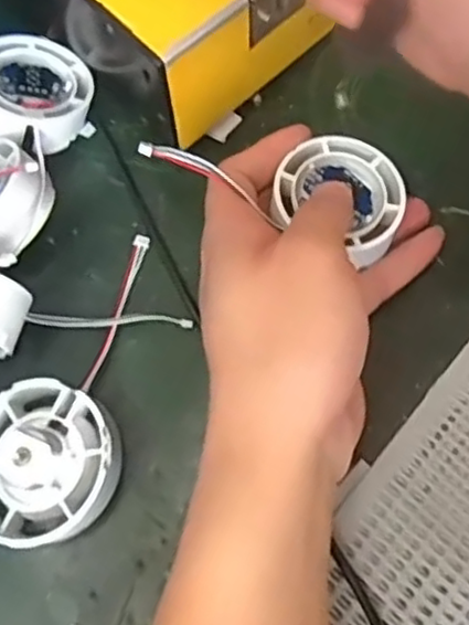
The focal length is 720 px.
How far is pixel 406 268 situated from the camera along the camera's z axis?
0.303 meters

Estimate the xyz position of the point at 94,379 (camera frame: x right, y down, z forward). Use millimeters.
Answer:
(-55, 24, 309)

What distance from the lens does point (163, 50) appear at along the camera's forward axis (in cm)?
26.5

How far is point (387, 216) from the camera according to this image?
291 mm

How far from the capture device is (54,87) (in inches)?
12.85

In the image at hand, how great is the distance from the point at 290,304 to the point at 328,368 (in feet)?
0.073

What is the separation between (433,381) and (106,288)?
0.142 meters

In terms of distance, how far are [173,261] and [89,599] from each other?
0.128 meters

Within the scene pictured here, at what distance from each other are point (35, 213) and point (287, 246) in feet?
0.388

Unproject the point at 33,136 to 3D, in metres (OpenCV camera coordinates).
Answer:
(-0.088, -0.078, 0.315)

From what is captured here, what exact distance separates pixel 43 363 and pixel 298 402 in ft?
0.444

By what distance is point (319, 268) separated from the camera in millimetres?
234

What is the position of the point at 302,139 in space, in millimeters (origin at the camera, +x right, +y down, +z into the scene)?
(29, -73, 297)

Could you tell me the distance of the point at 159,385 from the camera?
0.310 meters

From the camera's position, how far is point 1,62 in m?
0.322

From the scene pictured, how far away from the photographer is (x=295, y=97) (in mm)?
343

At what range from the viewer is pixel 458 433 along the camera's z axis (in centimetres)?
29.6

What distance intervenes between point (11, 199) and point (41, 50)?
8.6 centimetres
